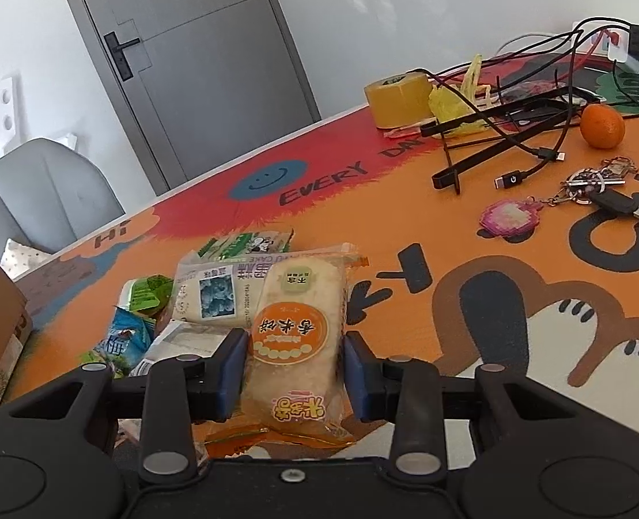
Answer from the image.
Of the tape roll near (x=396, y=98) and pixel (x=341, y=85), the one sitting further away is pixel (x=341, y=85).
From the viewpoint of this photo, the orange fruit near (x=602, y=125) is 290 millimeters away.
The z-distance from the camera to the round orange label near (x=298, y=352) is 131 millimeters.
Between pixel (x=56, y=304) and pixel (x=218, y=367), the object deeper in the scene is pixel (x=56, y=304).
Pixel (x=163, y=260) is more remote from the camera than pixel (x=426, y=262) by 126 millimeters.
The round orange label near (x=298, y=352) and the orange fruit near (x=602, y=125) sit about 320 millimeters from each other.
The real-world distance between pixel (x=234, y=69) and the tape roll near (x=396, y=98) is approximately 1546 millimeters.
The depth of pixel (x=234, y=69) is 1775 millimeters.
